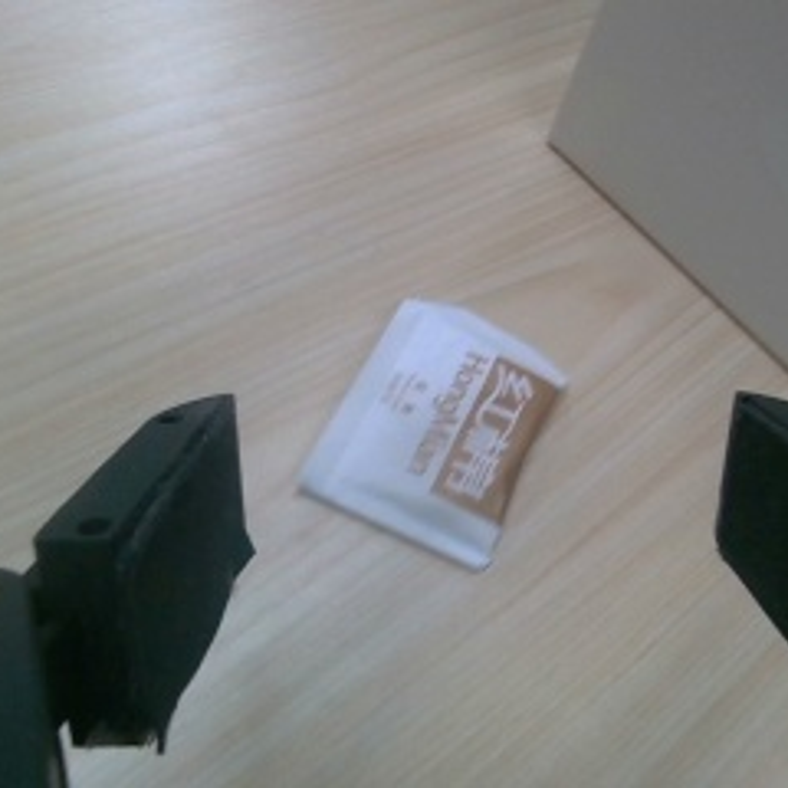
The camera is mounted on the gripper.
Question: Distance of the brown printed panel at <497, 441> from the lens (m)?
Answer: 0.183 m

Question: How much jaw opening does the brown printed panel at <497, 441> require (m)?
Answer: 0.018 m

